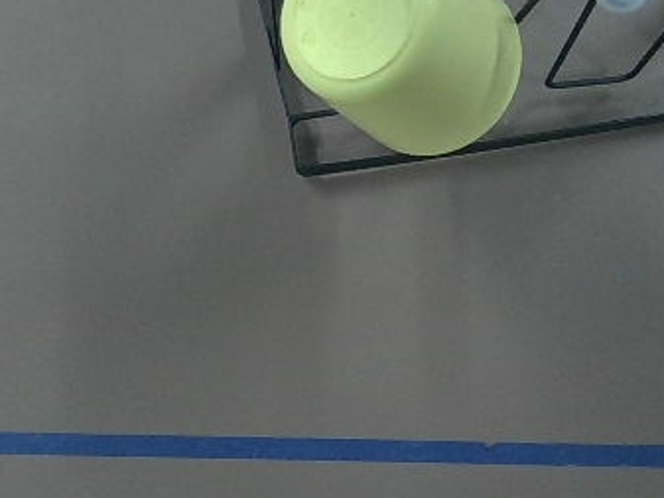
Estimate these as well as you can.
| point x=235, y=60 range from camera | 18.2 in. |
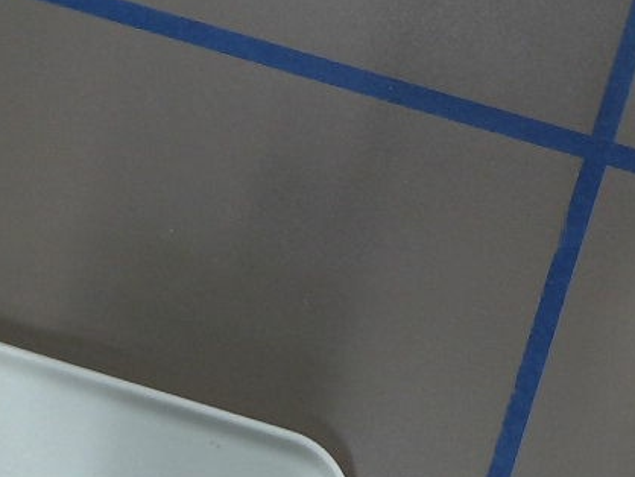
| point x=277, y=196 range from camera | 12.0 in. |
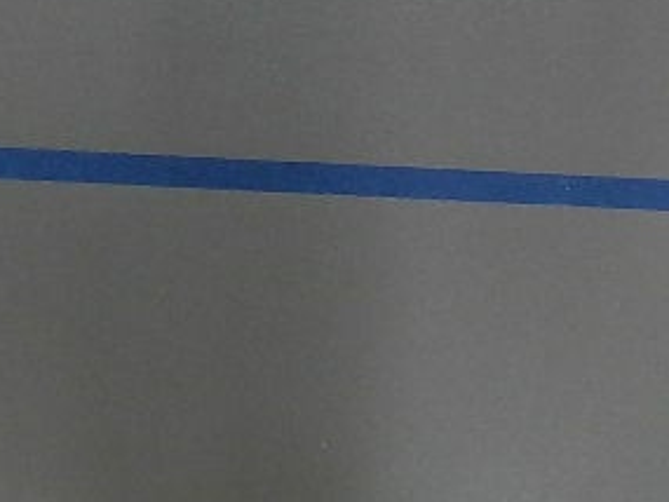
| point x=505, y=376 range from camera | 13.5 in. |
